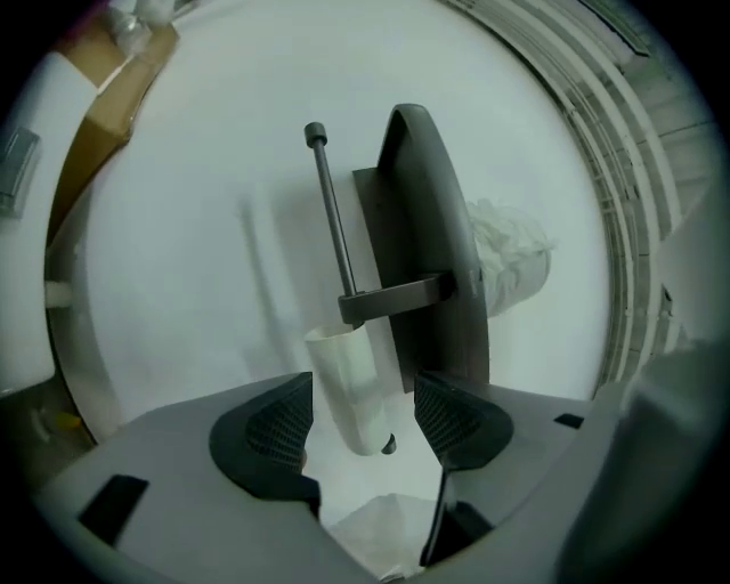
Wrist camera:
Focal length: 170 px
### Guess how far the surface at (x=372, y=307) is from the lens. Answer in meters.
0.108 m

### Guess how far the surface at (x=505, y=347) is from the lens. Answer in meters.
0.235 m

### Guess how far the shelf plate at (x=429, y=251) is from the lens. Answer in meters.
0.142 m

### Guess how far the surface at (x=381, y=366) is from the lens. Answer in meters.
0.200 m

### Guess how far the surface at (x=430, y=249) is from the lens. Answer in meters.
0.138 m

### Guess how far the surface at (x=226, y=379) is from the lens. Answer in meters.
0.164 m

